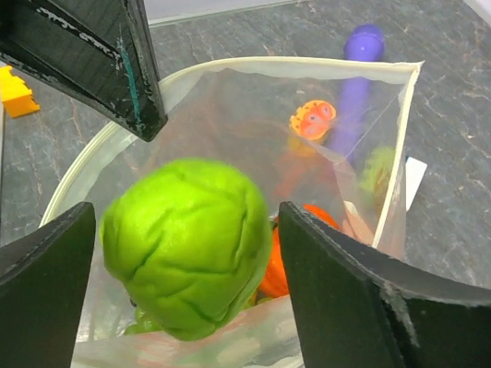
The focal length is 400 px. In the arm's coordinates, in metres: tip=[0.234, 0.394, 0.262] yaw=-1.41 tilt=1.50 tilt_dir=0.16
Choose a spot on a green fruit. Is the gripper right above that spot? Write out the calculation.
Green fruit: pixel (185, 231)
Where the gripper would land: (186, 208)
Offset right in the image ≈ 0.001 m
Offset up in the image ≈ -0.014 m
Image right, in the arm's axes = (cos(yaw), sin(yaw)) = (cos(-1.41), sin(-1.41)) = (0.160, -0.987)
Image up, in the arm's axes = (-sin(yaw), cos(yaw)) = (0.987, 0.160)
Move = offset right × image right + offset up × image up = 0.001 × (0.160, -0.987) + (-0.014) × (0.987, 0.160) = (-0.014, -0.003) m
Goal = tip + move = (0.234, 0.394) + (-0.014, -0.003) = (0.220, 0.391) m
Length of the move = √((-0.014)² + (-0.003)²) = 0.014 m
Lined up (within 0.02 m)? 0.014 < 0.02, so yes
